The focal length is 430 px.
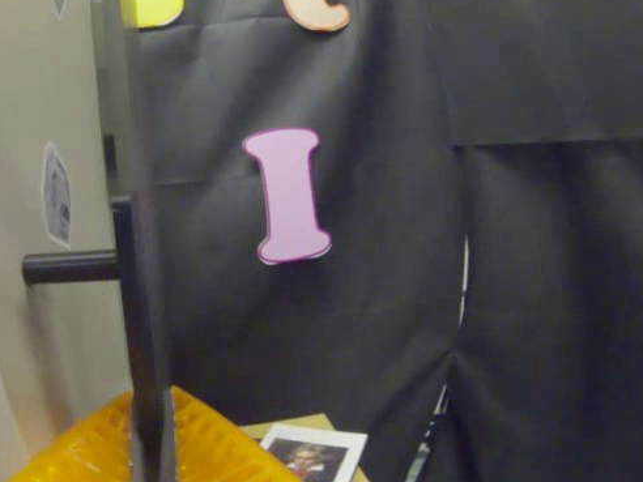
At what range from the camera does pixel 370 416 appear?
1.16 meters

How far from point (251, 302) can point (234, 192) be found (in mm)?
288

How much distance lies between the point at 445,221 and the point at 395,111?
0.32 meters

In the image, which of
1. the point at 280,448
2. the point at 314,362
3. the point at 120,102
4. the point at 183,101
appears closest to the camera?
the point at 120,102

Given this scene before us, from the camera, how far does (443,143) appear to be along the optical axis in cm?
101.6

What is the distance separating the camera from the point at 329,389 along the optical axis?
3.568ft

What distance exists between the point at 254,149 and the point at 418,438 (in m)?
1.14

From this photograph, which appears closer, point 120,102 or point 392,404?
point 120,102

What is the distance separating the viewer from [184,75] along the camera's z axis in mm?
815

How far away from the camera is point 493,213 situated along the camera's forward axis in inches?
37.68

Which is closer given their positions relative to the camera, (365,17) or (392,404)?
(365,17)

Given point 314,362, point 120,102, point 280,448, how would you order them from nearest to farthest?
1. point 120,102
2. point 280,448
3. point 314,362

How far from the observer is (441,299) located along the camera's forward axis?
1100 mm

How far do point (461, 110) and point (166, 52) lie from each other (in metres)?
0.70

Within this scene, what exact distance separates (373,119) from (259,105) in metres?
0.28

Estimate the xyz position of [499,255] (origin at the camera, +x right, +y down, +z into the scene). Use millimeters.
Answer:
(443, 39, 959)

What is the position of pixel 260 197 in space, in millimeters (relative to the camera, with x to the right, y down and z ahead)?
(-132, -107, 916)

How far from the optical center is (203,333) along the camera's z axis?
932 millimetres

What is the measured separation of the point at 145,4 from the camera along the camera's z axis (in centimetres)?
73.9

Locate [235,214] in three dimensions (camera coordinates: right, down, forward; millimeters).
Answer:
(-186, -65, 905)

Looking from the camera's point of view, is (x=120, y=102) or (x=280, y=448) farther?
(x=280, y=448)

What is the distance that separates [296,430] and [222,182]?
23.27 inches

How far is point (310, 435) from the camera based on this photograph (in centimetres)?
68.2
